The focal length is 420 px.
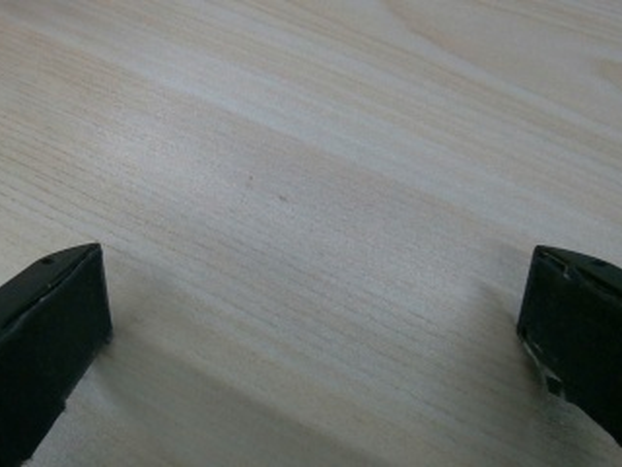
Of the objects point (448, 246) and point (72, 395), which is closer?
point (72, 395)

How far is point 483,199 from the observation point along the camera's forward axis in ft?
0.367

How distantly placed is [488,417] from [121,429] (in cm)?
7.7

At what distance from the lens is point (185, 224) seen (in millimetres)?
103

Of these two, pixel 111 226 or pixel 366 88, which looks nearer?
pixel 111 226

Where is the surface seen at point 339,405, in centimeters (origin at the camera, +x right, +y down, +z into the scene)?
(0.6, 3.6, 9.0)

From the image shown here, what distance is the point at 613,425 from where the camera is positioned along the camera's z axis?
6.9 cm

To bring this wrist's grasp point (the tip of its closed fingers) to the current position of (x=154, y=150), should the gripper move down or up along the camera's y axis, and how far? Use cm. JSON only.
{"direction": "up", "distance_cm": 2.9}

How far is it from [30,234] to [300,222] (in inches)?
2.66

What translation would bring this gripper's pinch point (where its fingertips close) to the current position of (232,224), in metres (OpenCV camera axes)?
(-0.019, -0.009, -0.009)

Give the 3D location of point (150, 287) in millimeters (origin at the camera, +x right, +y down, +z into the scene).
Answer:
(-38, 13, 97)

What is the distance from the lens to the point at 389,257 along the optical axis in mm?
104

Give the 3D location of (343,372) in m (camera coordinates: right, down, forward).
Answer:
(0.007, 0.030, 0.093)

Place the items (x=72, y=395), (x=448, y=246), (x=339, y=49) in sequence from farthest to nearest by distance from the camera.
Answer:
(x=339, y=49) > (x=448, y=246) > (x=72, y=395)

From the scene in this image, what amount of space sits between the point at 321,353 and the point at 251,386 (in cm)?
1.7

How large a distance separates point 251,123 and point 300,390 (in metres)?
0.070

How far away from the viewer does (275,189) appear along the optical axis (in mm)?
109

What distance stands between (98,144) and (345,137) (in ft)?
0.221

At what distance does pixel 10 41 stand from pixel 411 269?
5.37 inches

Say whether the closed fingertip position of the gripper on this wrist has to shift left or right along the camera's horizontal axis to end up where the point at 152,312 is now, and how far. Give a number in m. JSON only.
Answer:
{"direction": "left", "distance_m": 0.036}

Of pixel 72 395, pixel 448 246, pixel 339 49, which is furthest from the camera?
pixel 339 49

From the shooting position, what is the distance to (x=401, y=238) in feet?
0.348

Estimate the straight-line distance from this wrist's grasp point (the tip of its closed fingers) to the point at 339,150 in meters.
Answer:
0.030

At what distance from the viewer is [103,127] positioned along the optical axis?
11.3cm

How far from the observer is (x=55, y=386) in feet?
0.210

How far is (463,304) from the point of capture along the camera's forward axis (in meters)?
0.101
